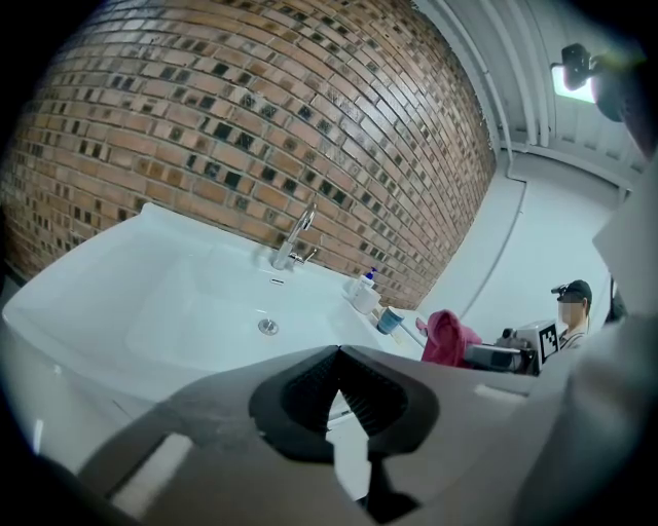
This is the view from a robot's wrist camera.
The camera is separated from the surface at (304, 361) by 7.8 cm.
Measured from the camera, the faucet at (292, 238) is 51.2 cm away.
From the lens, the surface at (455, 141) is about 64.8 cm away.
